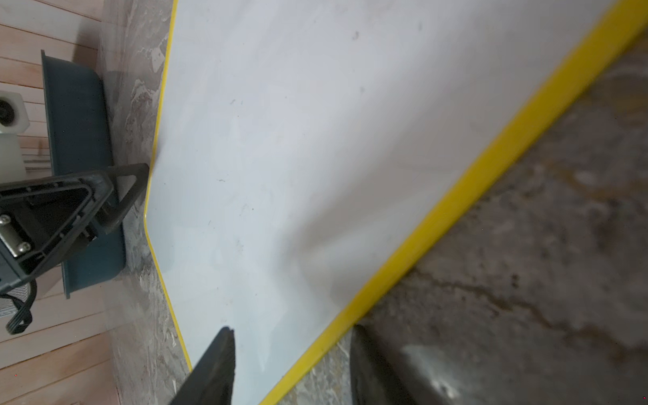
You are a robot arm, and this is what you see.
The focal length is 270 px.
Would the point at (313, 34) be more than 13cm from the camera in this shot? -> No
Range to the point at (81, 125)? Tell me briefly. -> Depth: 35.6cm.
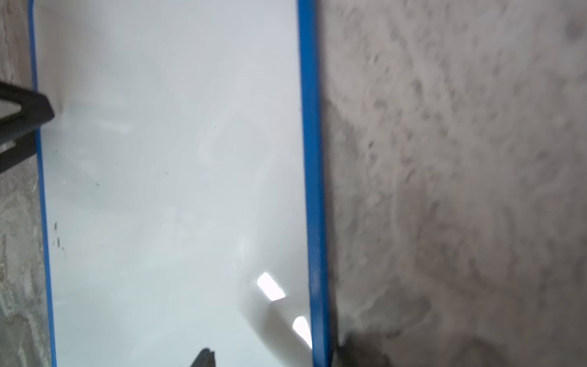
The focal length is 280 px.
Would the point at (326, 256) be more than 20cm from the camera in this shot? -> No
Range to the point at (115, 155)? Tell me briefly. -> Depth: 14.7cm.
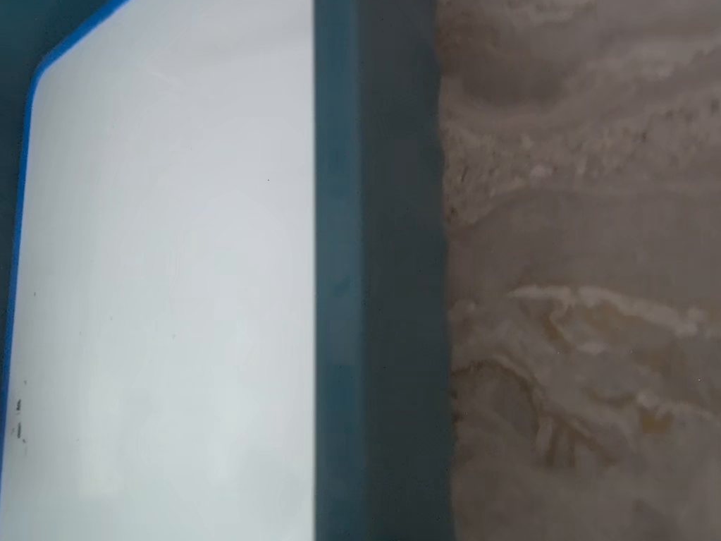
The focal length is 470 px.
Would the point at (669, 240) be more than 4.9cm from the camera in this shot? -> Yes
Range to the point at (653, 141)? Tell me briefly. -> Depth: 10.9cm.
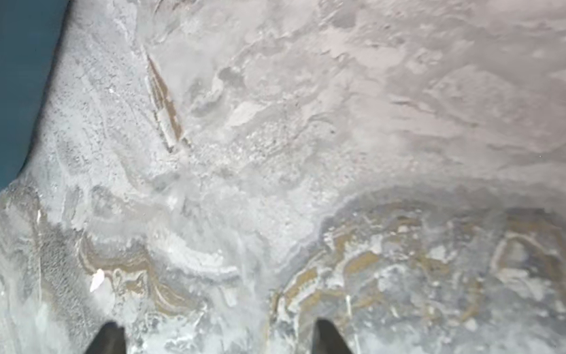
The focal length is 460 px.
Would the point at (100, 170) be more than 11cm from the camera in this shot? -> Yes
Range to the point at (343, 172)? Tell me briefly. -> Depth: 18.2cm.
